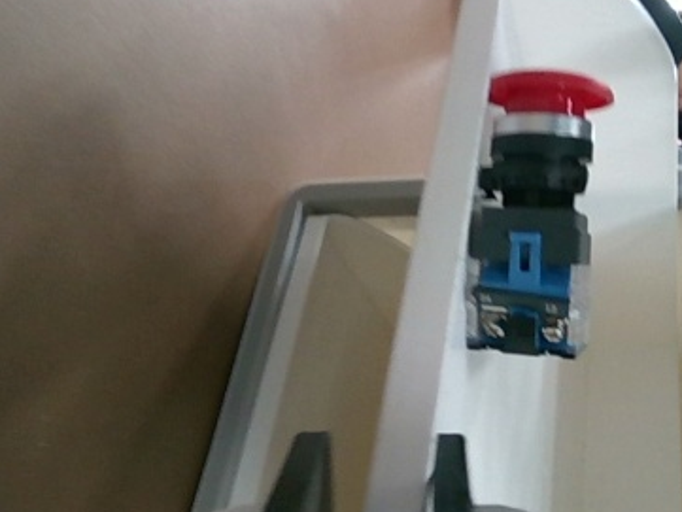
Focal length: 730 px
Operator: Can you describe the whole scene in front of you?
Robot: A push button with a red cap, a silver ring and a black and blue body with screw terminals is on the right, against a white surface. A white edge runs up through the middle, and to its left are a grey-rimmed, tray-like shape and a plain brownish surface. Your two dark gripper fingertips are visible at the bottom.
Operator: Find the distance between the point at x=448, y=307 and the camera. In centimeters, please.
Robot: 16.6
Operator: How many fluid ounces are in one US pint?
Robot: 16 US fluid ounces
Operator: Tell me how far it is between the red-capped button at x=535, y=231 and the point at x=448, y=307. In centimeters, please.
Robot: 4.2
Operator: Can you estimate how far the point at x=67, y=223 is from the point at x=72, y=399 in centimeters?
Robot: 6.2
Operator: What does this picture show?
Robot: It shows a red mushroom-head push button with a black and blue body by a white panel or divider, with the tips of your dark gripper fingers at the bottom edge.
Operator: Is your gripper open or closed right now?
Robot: It is open, with a gap between the two fingers.
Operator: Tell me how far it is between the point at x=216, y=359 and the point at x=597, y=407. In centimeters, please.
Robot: 17.5
